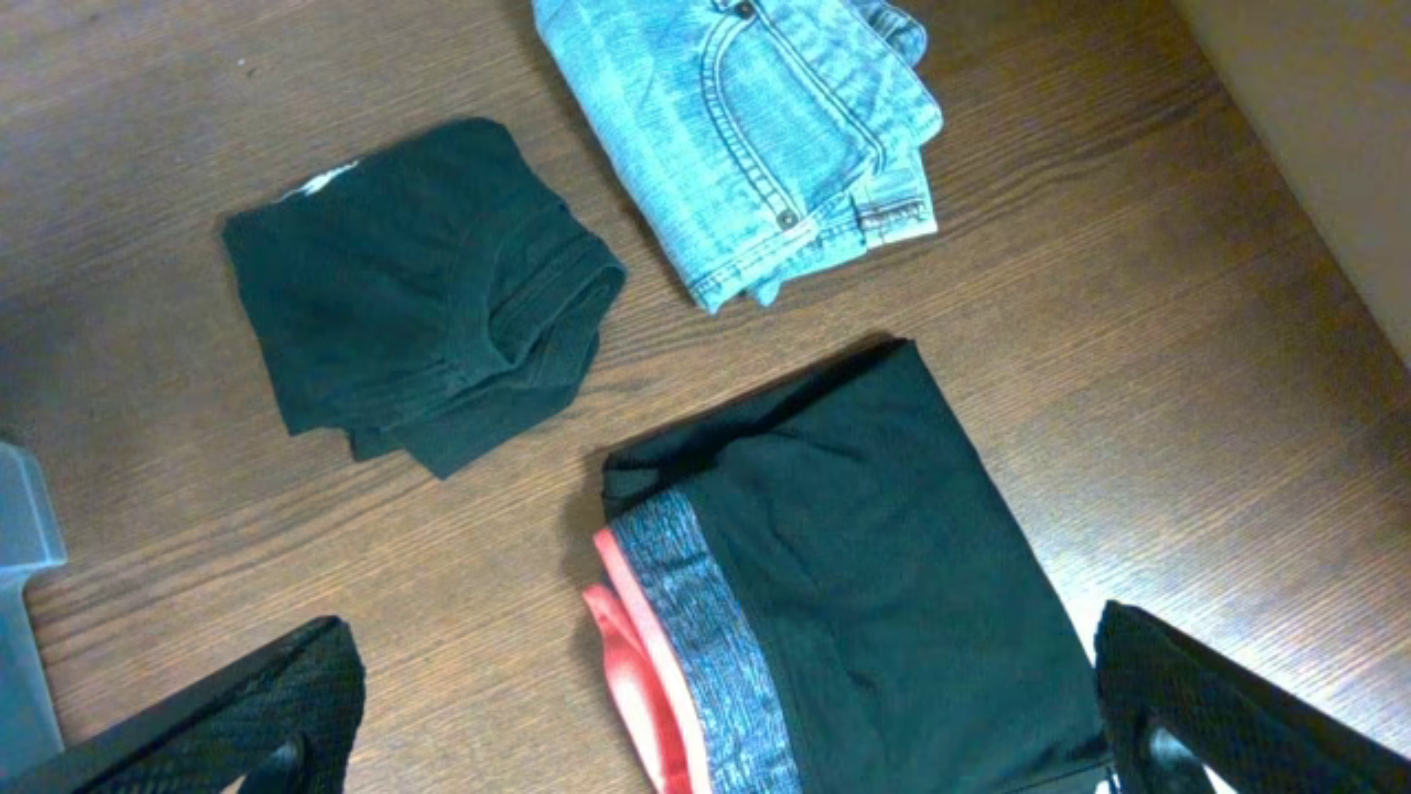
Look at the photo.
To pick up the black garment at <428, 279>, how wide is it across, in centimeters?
16.4 centimeters.
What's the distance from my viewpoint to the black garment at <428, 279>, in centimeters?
33.7 centimeters.
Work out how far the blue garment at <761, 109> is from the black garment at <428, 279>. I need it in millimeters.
180 millimeters.
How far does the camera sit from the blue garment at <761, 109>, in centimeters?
35.1 centimeters.
